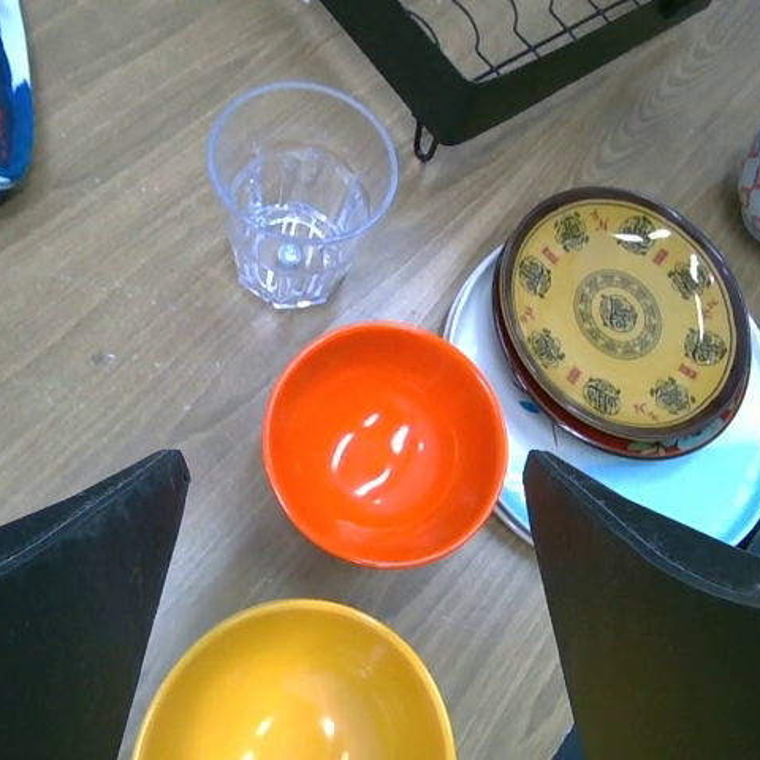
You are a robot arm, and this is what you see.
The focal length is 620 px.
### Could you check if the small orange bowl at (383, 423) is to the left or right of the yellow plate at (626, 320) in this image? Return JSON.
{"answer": "left"}

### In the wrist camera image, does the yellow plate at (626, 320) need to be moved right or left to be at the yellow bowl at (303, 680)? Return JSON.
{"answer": "left"}

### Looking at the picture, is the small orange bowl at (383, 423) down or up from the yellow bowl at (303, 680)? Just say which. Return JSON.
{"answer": "up"}

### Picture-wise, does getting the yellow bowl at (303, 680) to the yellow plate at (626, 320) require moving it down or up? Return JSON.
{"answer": "up"}

